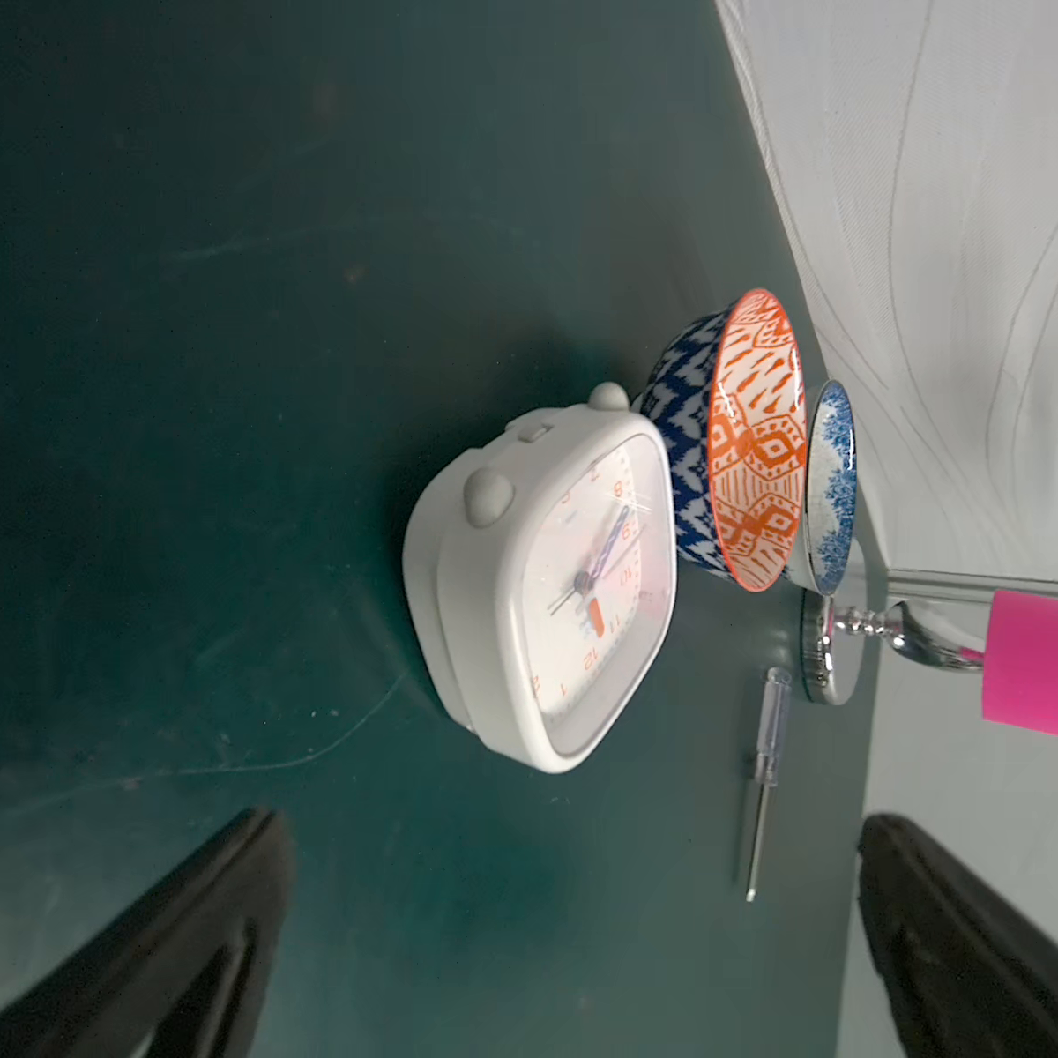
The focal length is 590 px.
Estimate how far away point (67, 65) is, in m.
0.11
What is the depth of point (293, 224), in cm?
13.9
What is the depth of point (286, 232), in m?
0.14
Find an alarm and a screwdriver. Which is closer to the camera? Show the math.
Alarm: pixel (538, 560), depth: about 15.5 cm
Screwdriver: pixel (778, 685), depth: about 42.7 cm
Compare the depths: 15.5 < 42.7
Closer to the camera: alarm
